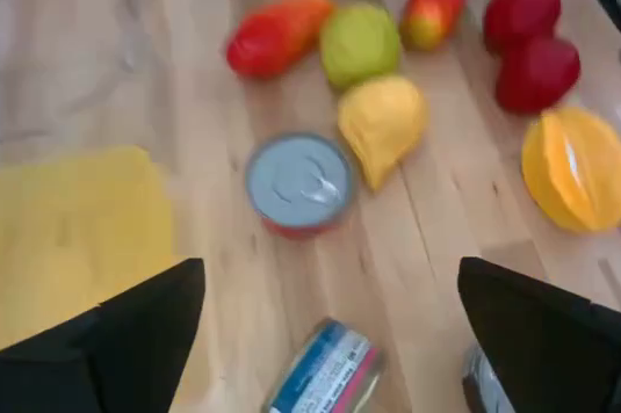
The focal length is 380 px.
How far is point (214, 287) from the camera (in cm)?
30.3
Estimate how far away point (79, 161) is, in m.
0.353
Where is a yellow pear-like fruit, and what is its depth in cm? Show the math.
Pixel: (384, 121)
Edges: (350, 147), (426, 108)
Apparent size = sqrt((426 - 350)^2 + (147 - 108)^2) = 85 px
Physical size ≈ 6.8 cm
Depth = focal length * physical size / apparent size = 380 * 6.8 / 85 = 30.4 cm
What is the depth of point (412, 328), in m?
0.285
